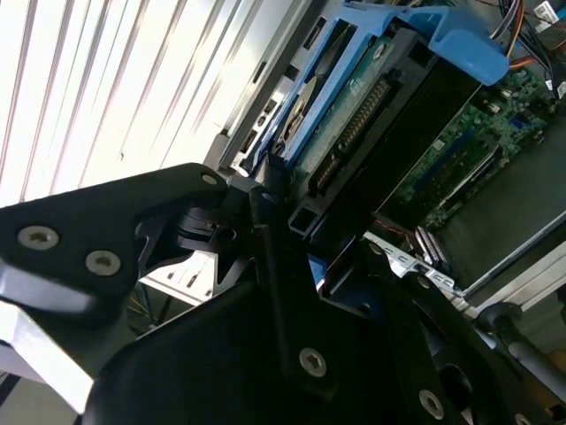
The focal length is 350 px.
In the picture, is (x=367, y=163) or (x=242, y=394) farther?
(x=367, y=163)

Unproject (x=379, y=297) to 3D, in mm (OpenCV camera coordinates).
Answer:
(28, 25, 100)

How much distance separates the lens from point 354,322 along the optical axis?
90 millimetres

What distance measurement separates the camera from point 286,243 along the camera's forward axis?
99mm

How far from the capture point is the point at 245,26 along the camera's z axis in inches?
17.21

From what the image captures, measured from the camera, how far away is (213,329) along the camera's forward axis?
71 mm

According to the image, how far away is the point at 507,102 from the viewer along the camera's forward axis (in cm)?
45.4

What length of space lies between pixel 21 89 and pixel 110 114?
0.408ft

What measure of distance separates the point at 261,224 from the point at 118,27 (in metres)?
0.460

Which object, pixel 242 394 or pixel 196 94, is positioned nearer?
pixel 242 394

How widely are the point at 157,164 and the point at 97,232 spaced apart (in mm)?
496

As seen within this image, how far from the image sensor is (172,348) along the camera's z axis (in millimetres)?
64

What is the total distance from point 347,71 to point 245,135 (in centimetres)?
20.4

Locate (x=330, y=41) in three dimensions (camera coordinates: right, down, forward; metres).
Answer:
(0.026, -0.091, 0.188)

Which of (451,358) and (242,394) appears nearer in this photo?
(242,394)

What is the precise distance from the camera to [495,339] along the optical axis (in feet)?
2.260

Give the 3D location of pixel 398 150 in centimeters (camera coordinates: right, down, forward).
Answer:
(3.9, -2.0, 11.8)

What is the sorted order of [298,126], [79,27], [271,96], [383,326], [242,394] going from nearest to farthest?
1. [242,394]
2. [383,326]
3. [298,126]
4. [271,96]
5. [79,27]

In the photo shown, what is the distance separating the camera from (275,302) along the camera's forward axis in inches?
3.04

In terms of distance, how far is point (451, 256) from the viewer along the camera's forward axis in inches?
19.84

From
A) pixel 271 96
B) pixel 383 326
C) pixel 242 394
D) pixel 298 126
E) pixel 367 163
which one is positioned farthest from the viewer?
pixel 271 96

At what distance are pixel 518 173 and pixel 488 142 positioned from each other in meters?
0.079

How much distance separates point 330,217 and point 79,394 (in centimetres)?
9.3
